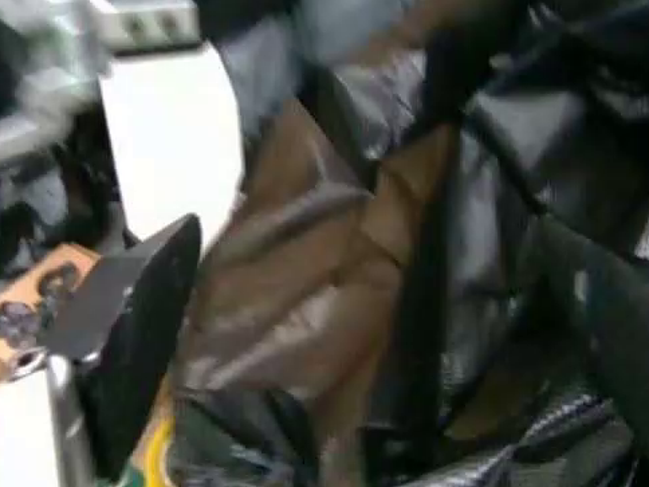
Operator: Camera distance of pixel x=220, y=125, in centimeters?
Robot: 53.0 cm
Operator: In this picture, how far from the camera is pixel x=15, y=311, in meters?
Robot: 0.652 m
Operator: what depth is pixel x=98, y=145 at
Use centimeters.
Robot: 82.7 cm
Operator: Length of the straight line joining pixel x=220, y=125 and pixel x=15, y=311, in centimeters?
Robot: 40.6 cm
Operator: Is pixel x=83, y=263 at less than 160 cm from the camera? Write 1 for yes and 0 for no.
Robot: 1
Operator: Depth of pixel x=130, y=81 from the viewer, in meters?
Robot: 0.636 m
